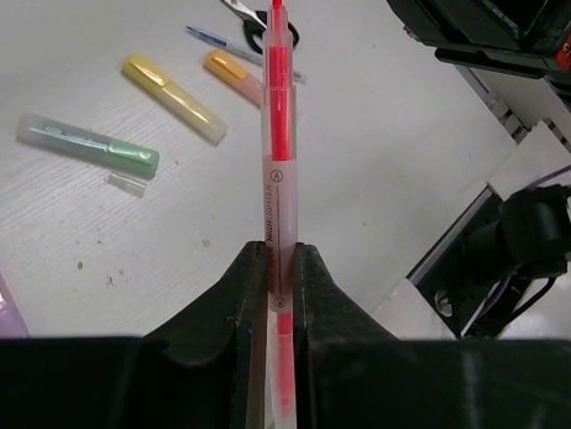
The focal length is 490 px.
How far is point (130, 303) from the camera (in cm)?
40.0
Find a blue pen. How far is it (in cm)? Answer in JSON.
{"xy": [203, 35], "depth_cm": 52.6}
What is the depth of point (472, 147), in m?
0.658
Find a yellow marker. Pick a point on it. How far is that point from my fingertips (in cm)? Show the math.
Where the fingertips would meet: at (284, 252), depth ≈ 14.9 cm
Yellow marker: at (136, 66), depth ≈ 46.6 cm
Forward = object depth - fingertip depth = 46.6 - 14.9 = 31.7 cm
Right of the fingertips ≈ -15.6 cm
Down from the fingertips ≈ -14.5 cm
Total distance = sqrt(forward^2 + right^2 + down^2) = sqrt(31.7^2 + (-15.6)^2 + (-14.5)^2) = 38.2 cm
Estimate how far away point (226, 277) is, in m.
0.113
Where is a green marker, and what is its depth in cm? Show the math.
Position in the image: (41, 131)
Opposite edges: (19, 125), (156, 167)
Size in pixels = sqrt((156 - 19)^2 + (167 - 125)^2) = 143 px
Real size ≈ 11.8 cm
Depth = focal length * real size / size in pixels = 490 * 11.8 / 143 = 40.4 cm
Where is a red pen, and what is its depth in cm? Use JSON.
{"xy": [279, 171], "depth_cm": 13.2}
